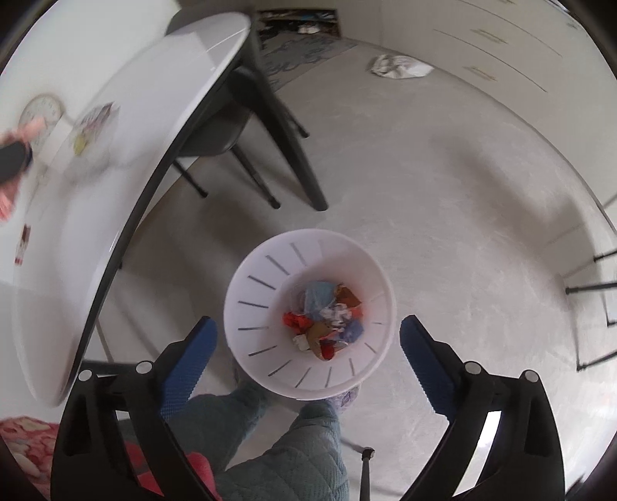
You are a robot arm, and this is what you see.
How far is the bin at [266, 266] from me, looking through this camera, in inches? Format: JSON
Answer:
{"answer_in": 15.6}
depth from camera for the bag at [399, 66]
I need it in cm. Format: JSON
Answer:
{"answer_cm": 104.1}
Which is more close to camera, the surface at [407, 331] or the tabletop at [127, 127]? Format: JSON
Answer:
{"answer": "surface at [407, 331]"}
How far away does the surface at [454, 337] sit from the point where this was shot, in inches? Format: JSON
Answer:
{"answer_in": 26.7}
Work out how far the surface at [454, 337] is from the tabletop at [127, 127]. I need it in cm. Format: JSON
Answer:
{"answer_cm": 99.7}
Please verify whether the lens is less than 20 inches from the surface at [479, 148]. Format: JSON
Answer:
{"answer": false}
